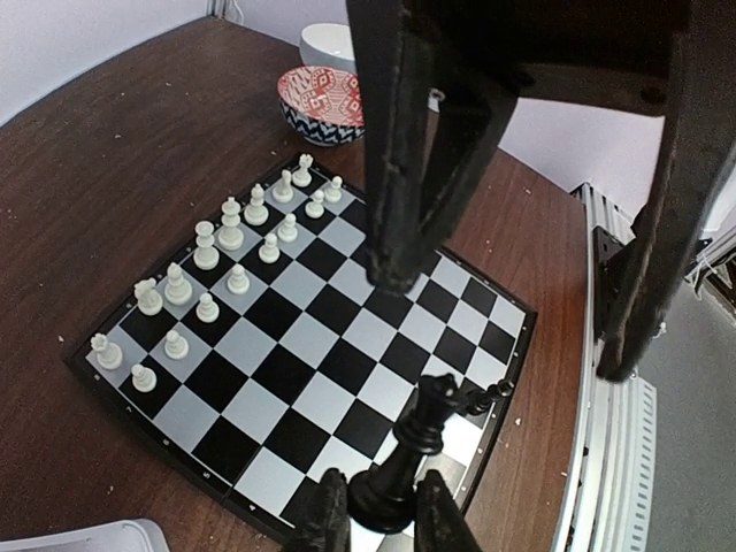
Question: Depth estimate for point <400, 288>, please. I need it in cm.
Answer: It's about 8.8 cm away.

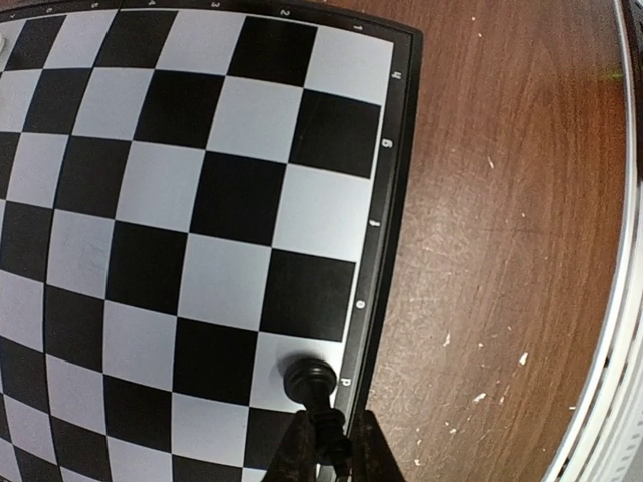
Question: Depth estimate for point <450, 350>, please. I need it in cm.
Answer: It's about 15.0 cm away.

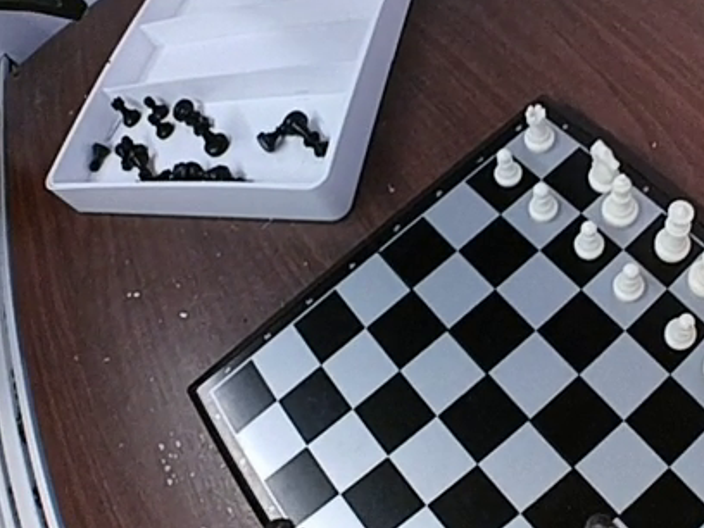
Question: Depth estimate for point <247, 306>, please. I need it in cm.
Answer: It's about 36.7 cm away.

